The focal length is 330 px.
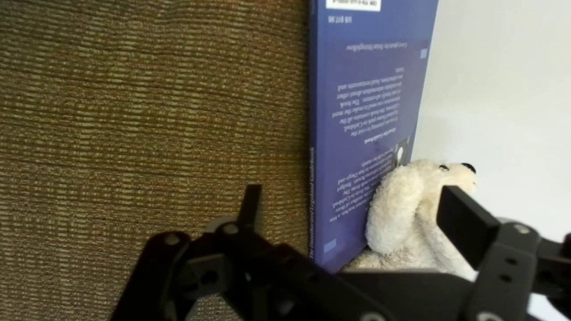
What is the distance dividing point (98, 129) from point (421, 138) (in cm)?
32.5

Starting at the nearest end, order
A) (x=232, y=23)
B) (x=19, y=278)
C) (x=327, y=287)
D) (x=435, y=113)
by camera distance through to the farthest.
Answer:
(x=327, y=287) < (x=232, y=23) < (x=19, y=278) < (x=435, y=113)

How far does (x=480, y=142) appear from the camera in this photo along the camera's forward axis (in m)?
0.37

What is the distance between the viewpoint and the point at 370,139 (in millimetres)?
245

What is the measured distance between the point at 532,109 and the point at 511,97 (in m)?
0.03

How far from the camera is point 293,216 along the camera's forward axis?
0.23m

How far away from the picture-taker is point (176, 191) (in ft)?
0.68

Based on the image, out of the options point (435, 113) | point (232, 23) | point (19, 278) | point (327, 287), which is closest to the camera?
point (327, 287)

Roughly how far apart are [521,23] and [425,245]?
248 mm

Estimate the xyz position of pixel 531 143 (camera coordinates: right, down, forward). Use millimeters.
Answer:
(266, -20, 358)

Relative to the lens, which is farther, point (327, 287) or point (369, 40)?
point (369, 40)

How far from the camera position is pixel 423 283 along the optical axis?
91 millimetres

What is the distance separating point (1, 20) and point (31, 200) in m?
0.11

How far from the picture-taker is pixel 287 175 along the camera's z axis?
0.728ft

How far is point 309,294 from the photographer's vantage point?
0.08 meters

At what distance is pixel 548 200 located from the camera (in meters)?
0.37

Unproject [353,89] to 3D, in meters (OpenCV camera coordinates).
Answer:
(0.044, -0.048, 0.217)

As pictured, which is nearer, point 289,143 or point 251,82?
point 251,82

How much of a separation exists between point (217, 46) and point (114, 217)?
0.408 feet

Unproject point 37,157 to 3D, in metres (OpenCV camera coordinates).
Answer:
(-0.153, -0.003, 0.199)

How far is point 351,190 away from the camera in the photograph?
246 millimetres

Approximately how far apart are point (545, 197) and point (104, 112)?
1.460 ft

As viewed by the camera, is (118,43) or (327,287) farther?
(118,43)
